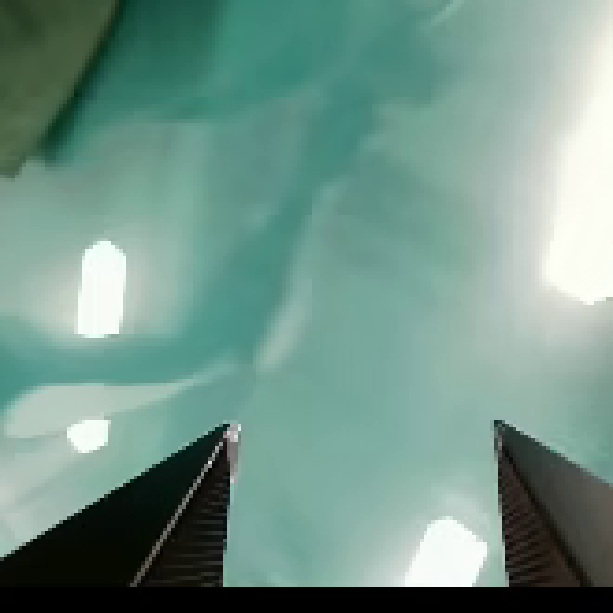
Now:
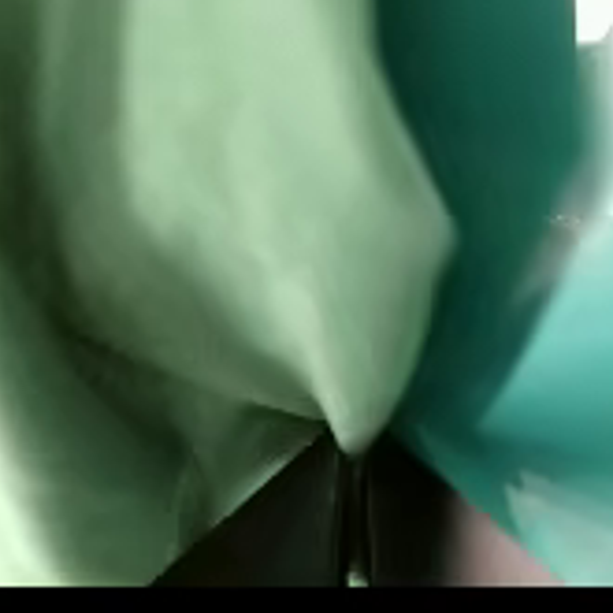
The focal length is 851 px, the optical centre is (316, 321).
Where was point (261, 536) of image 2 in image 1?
on the gripper
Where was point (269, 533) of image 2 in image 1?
on the gripper
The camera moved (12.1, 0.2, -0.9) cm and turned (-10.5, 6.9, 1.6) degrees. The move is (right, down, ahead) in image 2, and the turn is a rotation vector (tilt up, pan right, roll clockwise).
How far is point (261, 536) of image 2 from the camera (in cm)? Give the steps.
Match in image 1: it moves with the camera, so can't triangulate
Depth by eye ≈ 11.6 cm
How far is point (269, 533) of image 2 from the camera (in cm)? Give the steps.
Match in image 1: it moves with the camera, so can't triangulate
Depth by eye ≈ 11.7 cm
